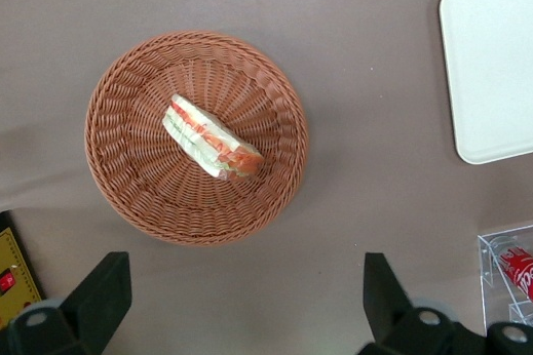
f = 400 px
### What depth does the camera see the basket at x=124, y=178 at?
In this image, the depth of the basket at x=124, y=178 is roughly 559 millimeters.

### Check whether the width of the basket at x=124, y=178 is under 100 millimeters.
no

